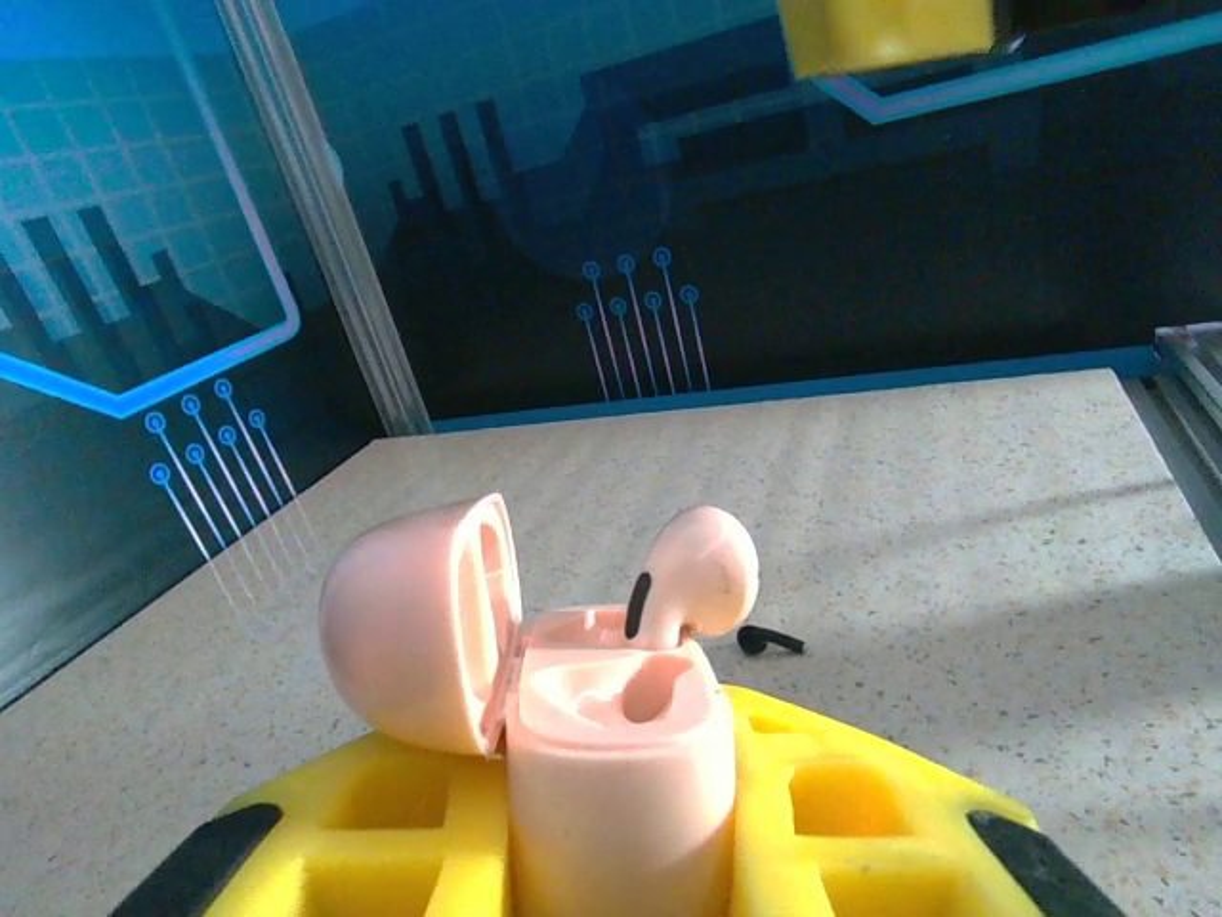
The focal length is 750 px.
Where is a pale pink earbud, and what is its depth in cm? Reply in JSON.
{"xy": [697, 587], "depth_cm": 8.2}
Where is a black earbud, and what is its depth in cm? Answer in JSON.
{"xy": [753, 639], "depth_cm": 36.0}
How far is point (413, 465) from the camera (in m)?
0.730
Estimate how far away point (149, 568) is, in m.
0.599
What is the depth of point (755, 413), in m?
0.628
